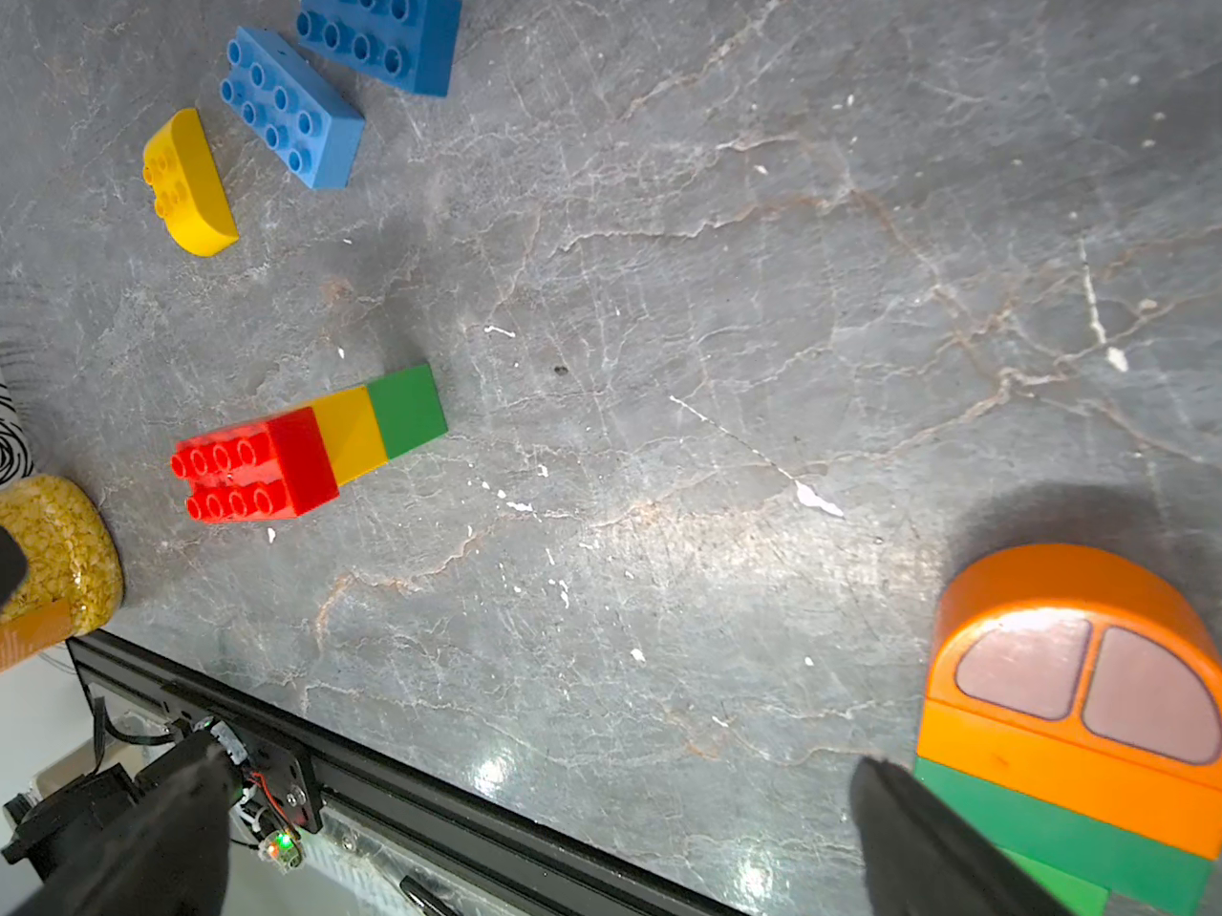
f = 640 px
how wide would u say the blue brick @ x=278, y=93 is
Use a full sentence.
The physical width of the blue brick @ x=278, y=93 comes out to 3.5 centimetres.

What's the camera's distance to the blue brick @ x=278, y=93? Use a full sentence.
The camera's distance to the blue brick @ x=278, y=93 comes out to 26.7 centimetres.

